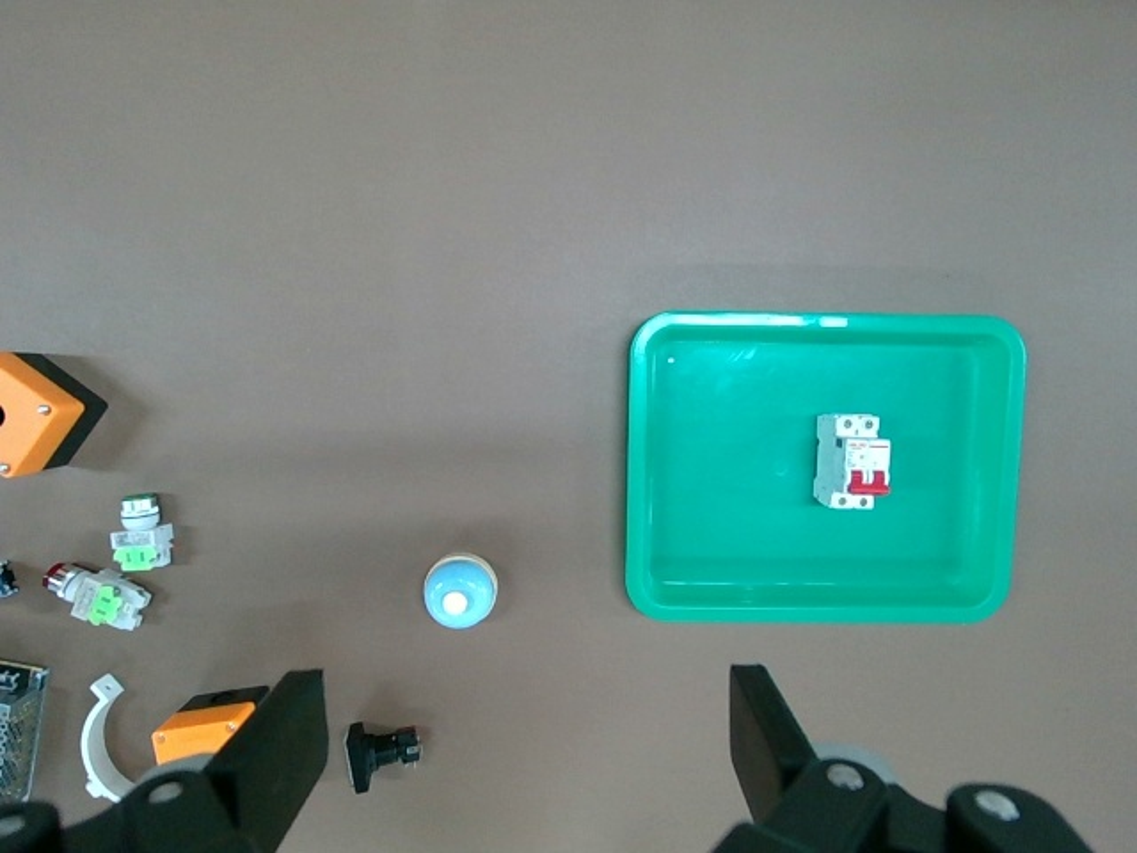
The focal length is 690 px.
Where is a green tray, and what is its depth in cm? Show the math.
Location: (732, 541)
Opposite edges: (629, 466), (1016, 470)
Span in the image = √((1016 − 629)² + (470 − 466)²) = 387 px
Physical span ≈ 33.0 cm
Depth = focal length × physical span / span in the image = 690 × 33.0 / 387 = 58.8 cm
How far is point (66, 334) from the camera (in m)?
0.593
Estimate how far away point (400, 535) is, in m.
0.612
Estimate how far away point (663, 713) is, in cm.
62.9
